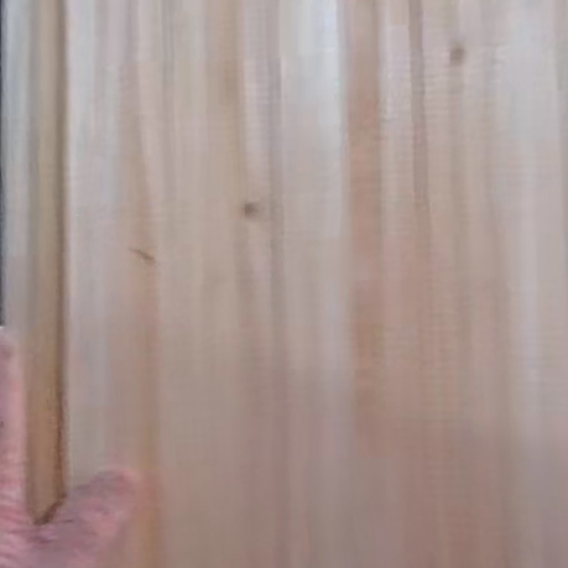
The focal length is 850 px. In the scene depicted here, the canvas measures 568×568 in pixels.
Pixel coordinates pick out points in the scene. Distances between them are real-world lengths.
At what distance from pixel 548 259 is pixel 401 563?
172mm

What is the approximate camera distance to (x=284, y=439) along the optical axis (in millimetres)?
432

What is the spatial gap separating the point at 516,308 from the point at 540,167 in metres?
0.075

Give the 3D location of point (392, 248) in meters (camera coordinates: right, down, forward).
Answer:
(0.056, -0.018, 0.448)

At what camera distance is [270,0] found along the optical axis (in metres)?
0.469

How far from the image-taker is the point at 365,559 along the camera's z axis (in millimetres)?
423

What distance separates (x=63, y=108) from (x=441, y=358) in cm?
24.3

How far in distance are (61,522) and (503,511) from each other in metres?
0.220

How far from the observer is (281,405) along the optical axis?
0.435m

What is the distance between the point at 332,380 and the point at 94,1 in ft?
0.806

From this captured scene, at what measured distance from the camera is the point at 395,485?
0.431m

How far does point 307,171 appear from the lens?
45.4 cm

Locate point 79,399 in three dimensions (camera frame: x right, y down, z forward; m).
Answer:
(-0.106, 0.060, 0.431)

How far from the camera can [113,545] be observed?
1.367ft

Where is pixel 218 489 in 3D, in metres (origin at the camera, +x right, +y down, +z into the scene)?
(-0.034, 0.105, 0.428)

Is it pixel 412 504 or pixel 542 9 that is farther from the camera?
pixel 542 9

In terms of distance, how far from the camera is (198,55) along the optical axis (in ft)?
1.526

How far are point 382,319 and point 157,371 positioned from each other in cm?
12.0

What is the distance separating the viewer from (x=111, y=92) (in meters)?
0.462
